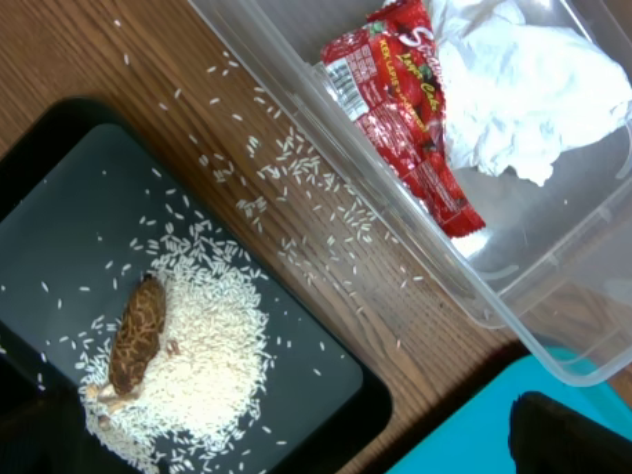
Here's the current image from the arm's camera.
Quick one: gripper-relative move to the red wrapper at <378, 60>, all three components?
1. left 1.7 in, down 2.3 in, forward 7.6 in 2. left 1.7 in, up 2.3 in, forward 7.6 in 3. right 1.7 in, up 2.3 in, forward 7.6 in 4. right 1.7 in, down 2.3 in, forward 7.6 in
3
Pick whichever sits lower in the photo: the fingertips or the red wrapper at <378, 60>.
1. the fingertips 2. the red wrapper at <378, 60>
1
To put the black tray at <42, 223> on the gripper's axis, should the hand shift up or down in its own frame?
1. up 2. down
2
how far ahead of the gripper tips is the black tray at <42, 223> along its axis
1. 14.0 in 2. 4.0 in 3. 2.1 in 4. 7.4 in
4
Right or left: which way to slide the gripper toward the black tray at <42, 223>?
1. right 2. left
2
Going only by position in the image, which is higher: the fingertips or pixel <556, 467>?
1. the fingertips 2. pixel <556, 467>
1
